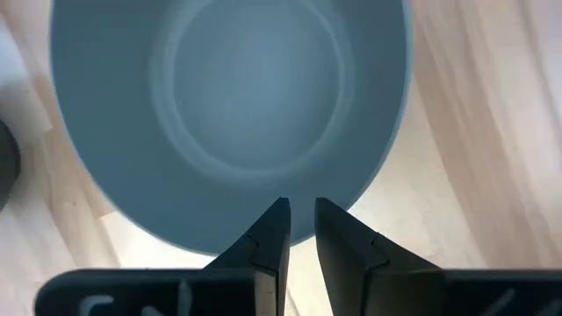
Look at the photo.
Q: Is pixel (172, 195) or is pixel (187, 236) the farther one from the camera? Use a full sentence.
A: Of pixel (172, 195) and pixel (187, 236), the one sitting further away is pixel (172, 195).
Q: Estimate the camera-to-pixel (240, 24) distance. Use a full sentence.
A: Seen from the camera, pixel (240, 24) lies at a depth of 16.7 centimeters.
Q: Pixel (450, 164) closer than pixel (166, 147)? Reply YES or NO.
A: YES.
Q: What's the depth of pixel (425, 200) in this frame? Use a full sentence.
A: Pixel (425, 200) appears at a camera distance of 15.8 centimeters.
